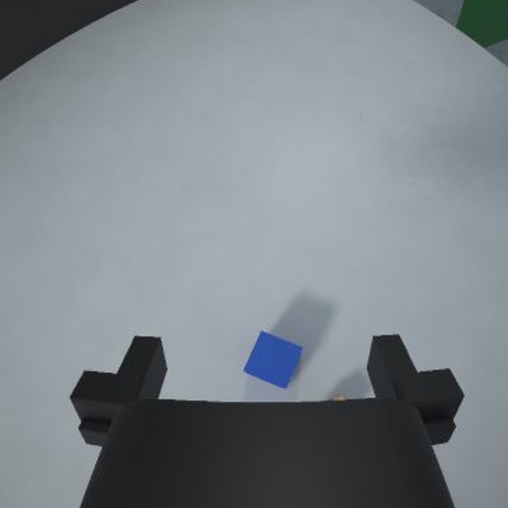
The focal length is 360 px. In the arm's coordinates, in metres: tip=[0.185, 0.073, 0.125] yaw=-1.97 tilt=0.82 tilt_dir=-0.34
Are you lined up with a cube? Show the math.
Cube: pixel (272, 360)
Going straight down, the gripper lands at: (279, 375)
Error right in the picture ≈ -0.005 m
Error up in the picture ≈ 0.013 m
Picture right, in the arm's axes = (cos(yaw), sin(yaw)) = (cos(-1.97), sin(-1.97)) = (-0.389, -0.921)
Picture up, in the arm's axes = (-sin(yaw), cos(yaw)) = (0.921, -0.389)
Move = error right · picture right + error up · picture up = -0.005 · (-0.389, -0.921) + 0.013 · (0.921, -0.389) = (0.014, 0.000) m
Target = tip + move = (0.185, 0.073) + (0.014, 0.000) = (0.199, 0.073) m
Length of the move = √(0.014² + 0.000²) = 0.014 m
Lined up (within 0.02 m)? 0.014 < 0.02, so yes
